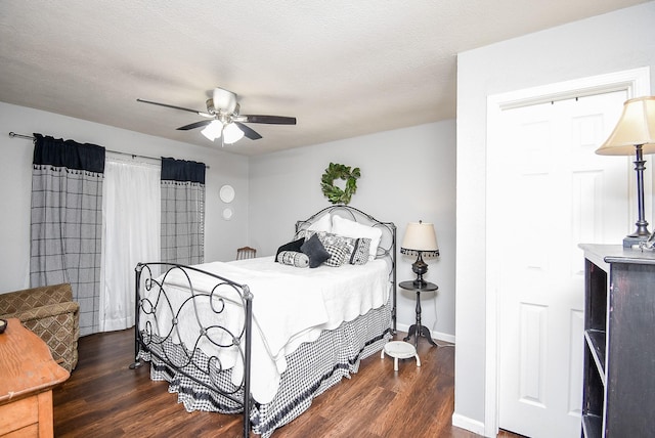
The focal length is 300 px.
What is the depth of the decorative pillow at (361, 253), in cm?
356.2
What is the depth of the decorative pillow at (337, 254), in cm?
345.3
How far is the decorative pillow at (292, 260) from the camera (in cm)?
347.9
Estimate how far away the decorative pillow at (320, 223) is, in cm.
421.5
